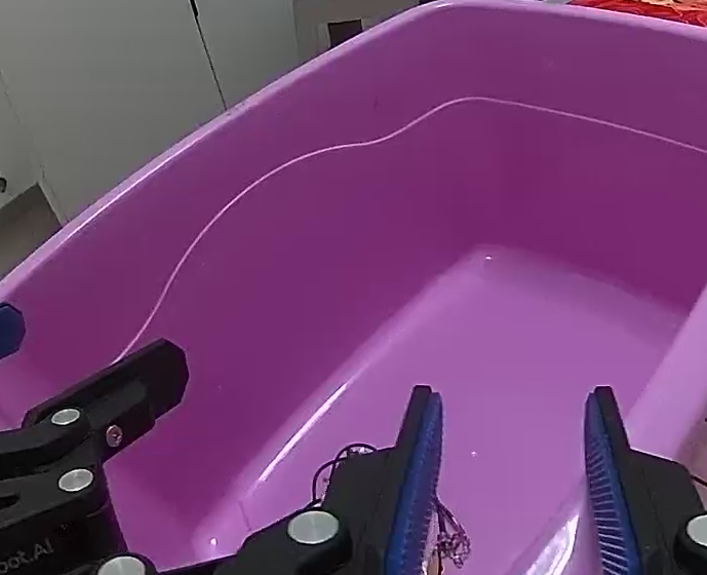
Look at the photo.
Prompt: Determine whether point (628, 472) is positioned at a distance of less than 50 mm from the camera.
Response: no

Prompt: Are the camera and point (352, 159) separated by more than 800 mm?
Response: no

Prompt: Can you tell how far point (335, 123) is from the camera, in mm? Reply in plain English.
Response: The range from the camera to point (335, 123) is 347 mm.

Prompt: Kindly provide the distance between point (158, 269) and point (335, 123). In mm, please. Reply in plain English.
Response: The estimated distance from point (335, 123) to point (158, 269) is 127 mm.

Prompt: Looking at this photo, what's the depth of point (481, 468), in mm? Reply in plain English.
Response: The camera is separated from point (481, 468) by 334 mm.

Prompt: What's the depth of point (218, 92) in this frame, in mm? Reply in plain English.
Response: From where the picture was taken, point (218, 92) is about 1589 mm away.

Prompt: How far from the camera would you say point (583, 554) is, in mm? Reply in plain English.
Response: The scene depth at point (583, 554) is 111 mm.

